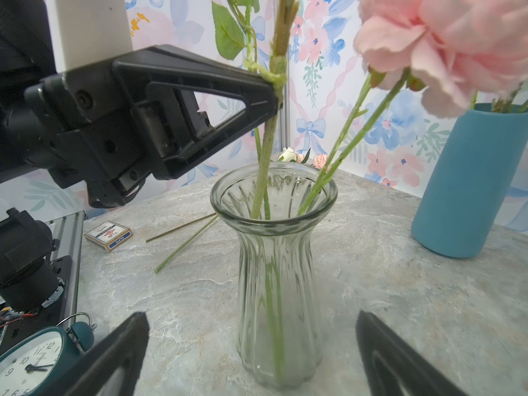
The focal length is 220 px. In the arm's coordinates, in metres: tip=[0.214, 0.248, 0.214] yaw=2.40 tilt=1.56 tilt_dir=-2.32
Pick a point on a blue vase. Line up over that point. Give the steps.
Blue vase: at (477, 164)
Spot straight below the gripper: below the picture
Gap right in the picture ≈ 0.311 m
Gap up in the picture ≈ 0.223 m
Picture right, in the arm's axes = (cos(yaw), sin(yaw)) = (cos(2.40), sin(2.40)) = (-0.737, 0.675)
Picture up, in the arm's axes = (-sin(yaw), cos(yaw)) = (-0.675, -0.737)
Move = gap right × picture right + gap up × picture up = 0.311 × (-0.737, 0.675) + 0.223 × (-0.675, -0.737) = (-0.380, 0.046) m
New position = tip + move = (0.214, 0.248) + (-0.380, 0.046) = (-0.166, 0.294) m
Distance to move = √((-0.380)² + 0.046²) = 0.383 m
Already lined up (within 0.02 m)? 0.383 ≥ 0.02, so no
